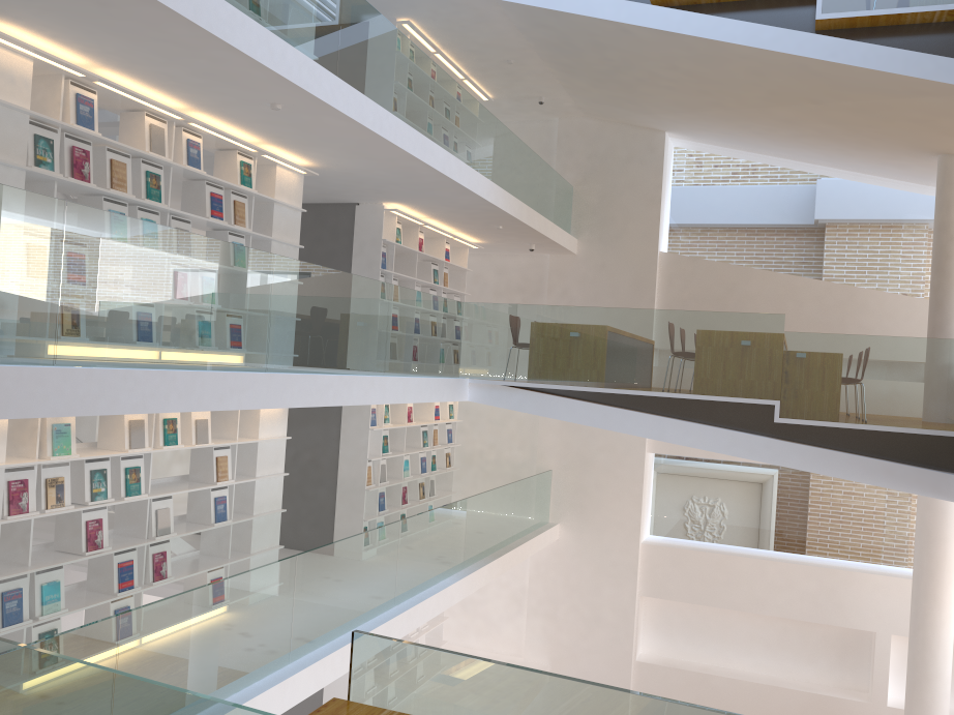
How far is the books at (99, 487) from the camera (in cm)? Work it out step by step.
Endpoints: (98, 468), (99, 500)
Real size ≈ 21.2 cm
Size in pixels = sqrt((99 - 98)^2 + (500 - 468)^2) = 32 px
Focal length ≈ 920 px
Depth = focal length * real size / size in pixels = 920 * 21.2 / 32 = 609.5 cm
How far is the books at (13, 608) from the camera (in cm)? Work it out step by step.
Endpoints: (11, 588), (12, 626)
Real size ≈ 22.1 cm
Size in pixels = sqrt((12 - 11)^2 + (626 - 588)^2) = 38 px
Depth = focal length * real size / size in pixels = 920 * 22.1 / 38 = 535.1 cm
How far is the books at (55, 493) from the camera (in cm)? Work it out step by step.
Endpoints: (54, 477), (55, 508)
Real size ≈ 19.7 cm
Size in pixels = sqrt((55 - 54)^2 + (508 - 477)^2) = 31 px
Depth = focal length * real size / size in pixels = 920 * 19.7 / 31 = 584.6 cm
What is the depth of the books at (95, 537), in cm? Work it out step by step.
Endpoints: (94, 519), (95, 550)
Real size ≈ 21.2 cm
Size in pixels = sqrt((95 - 94)^2 + (550 - 519)^2) = 31 px
Depth = focal length * real size / size in pixels = 920 * 21.2 / 31 = 629.2 cm
